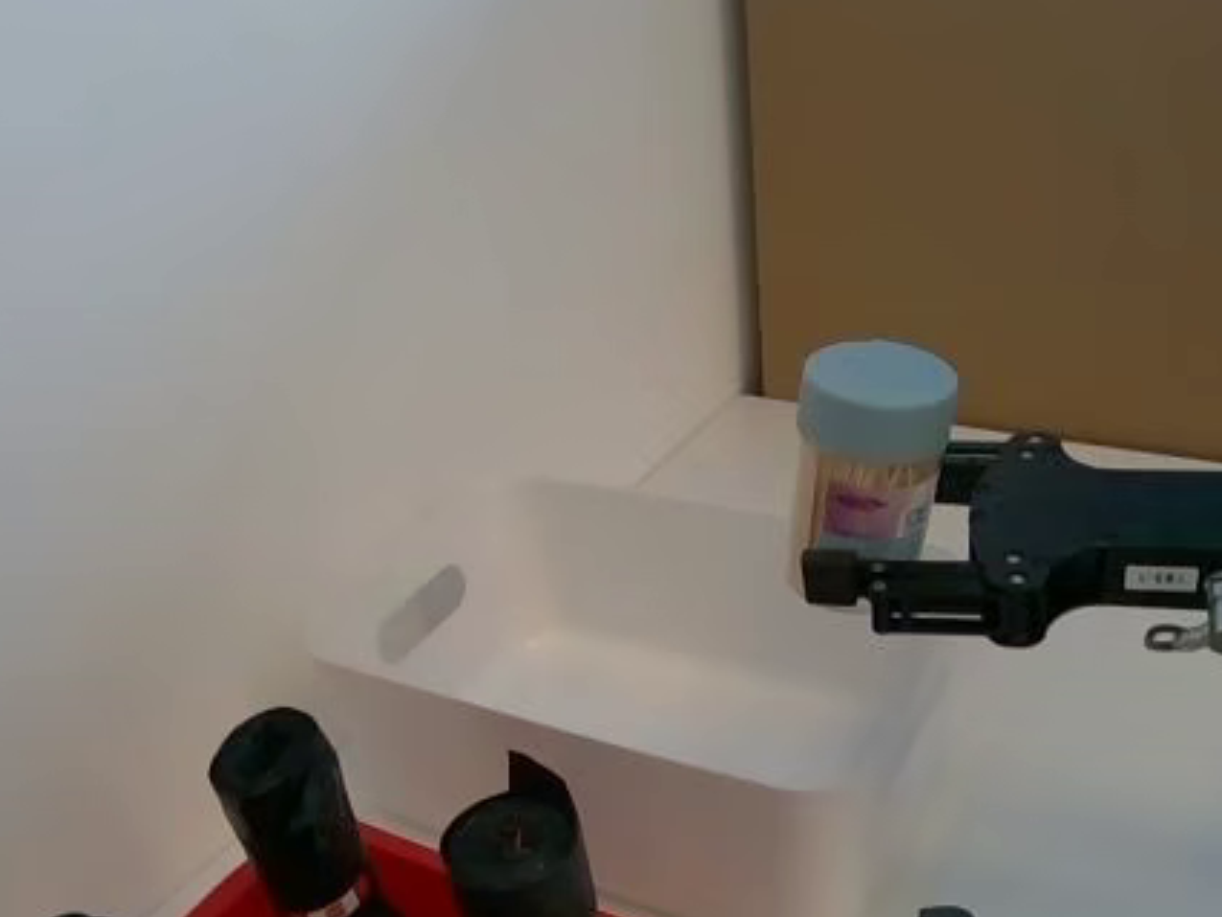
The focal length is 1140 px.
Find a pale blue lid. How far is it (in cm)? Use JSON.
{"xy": [875, 392], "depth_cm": 35.5}
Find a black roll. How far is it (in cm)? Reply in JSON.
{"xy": [510, 849], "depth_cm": 36.7}
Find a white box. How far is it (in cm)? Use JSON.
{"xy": [608, 633], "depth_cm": 70.9}
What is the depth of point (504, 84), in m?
0.69
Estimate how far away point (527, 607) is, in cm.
71.6
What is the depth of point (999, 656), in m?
0.71
